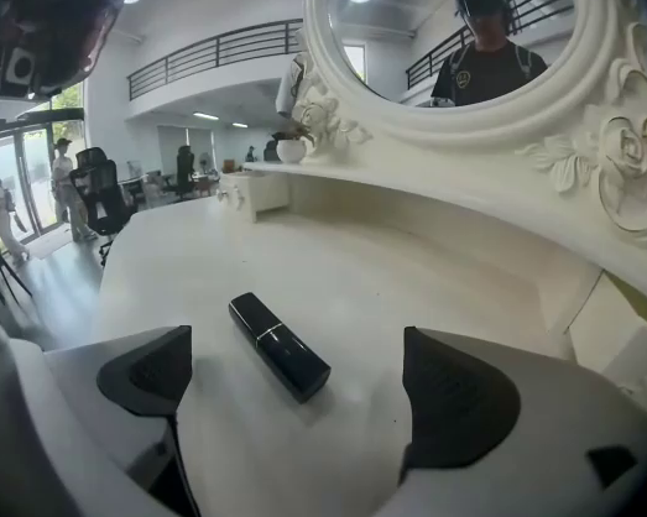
Looking at the spot at (x=365, y=264) and the black lipstick tube located at (x=278, y=348), the camera sits closer to the black lipstick tube located at (x=278, y=348).
Between the spot at (x=342, y=304) and the spot at (x=189, y=226), the distance is twenty-eight centimetres.
Along the camera's viewing axis, the spot at (x=369, y=194) is thirty-one centimetres out.
The range from the camera to the spot at (x=343, y=66) is twenty-five centimetres.
The distance from the camera to the spot at (x=189, y=226) minus the distance to the spot at (x=413, y=301) comes out to eleven centimetres.
The black lipstick tube located at (x=278, y=348) and the spot at (x=413, y=301) sit about twelve centimetres from each other.
